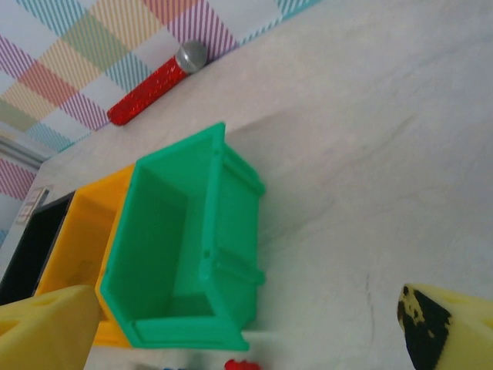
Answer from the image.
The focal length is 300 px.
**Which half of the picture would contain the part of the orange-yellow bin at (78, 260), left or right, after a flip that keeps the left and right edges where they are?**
left

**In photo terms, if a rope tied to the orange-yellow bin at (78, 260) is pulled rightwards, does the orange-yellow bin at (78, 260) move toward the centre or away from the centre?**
toward the centre

